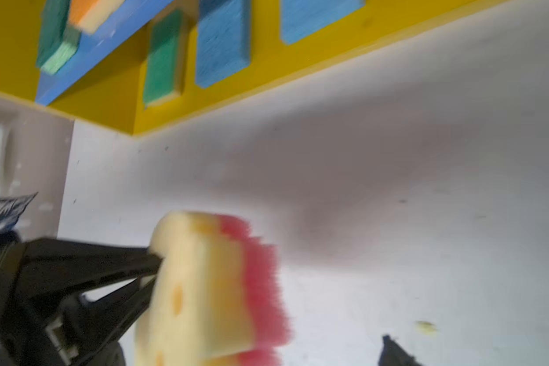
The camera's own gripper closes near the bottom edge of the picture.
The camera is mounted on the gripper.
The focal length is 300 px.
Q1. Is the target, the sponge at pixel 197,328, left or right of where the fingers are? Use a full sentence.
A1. Measured against the claw, the sponge at pixel 197,328 lies left.

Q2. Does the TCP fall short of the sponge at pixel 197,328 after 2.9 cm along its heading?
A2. No.

